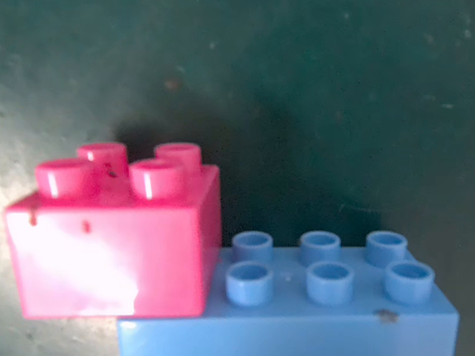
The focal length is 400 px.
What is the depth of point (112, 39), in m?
0.091
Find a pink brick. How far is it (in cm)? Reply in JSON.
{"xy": [113, 234], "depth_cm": 6.6}
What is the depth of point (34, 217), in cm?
6.4
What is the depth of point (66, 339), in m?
0.110
